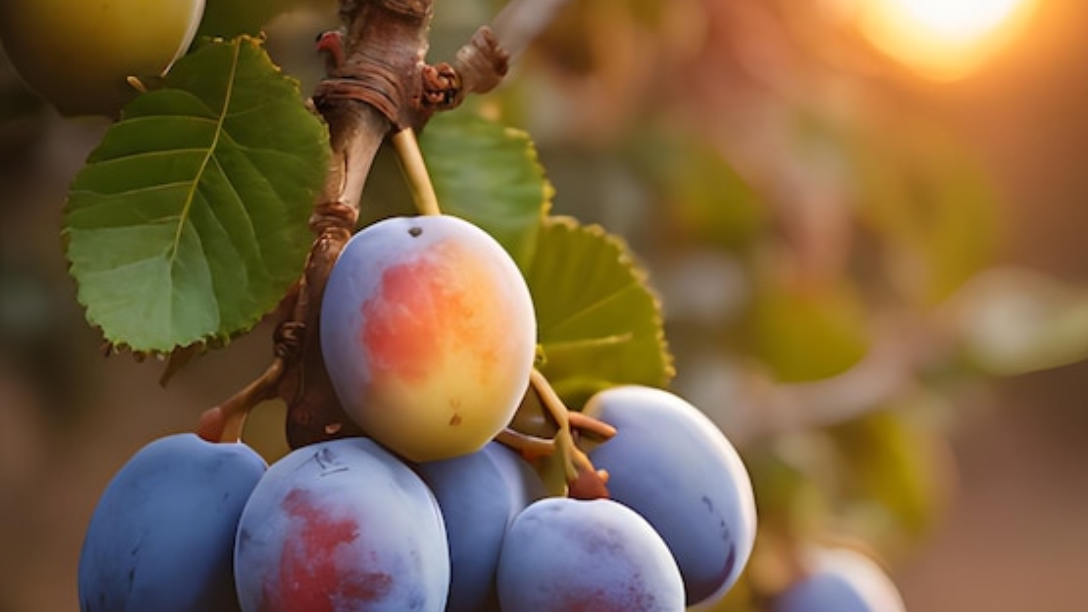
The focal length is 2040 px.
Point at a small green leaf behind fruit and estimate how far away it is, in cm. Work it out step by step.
Position in the image: (195, 203)
Endpoints: (124, 344), (265, 53)
Size in the image = √((265 − 124)² + (344 − 53)²) = 323 px
True size ≈ 6.0 cm
Distance = focal length × true size / size in the image = 2040 × 6.0 / 323 = 37.9 cm
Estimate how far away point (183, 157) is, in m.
0.38
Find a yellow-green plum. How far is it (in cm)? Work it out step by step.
Position in the image: (428, 334)
Endpoints: (406, 218), (449, 456)
Size in the image = √((449 − 406)² + (456 − 218)²) = 242 px
True size ≈ 4.3 cm
Distance = focal length × true size / size in the image = 2040 × 4.3 / 242 = 36.2 cm
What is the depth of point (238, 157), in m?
0.38
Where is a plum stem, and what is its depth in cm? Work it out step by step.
Position in the image: (565, 434)
Endpoints: (536, 367), (589, 485)
Size in the image = √((589 − 536)² + (485 − 367)²) = 129 px
True size ≈ 2.5 cm
Distance = focal length × true size / size in the image = 2040 × 2.5 / 129 = 39.5 cm
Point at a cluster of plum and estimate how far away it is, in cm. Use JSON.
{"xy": [479, 575], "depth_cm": 39.0}
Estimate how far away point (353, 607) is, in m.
0.36
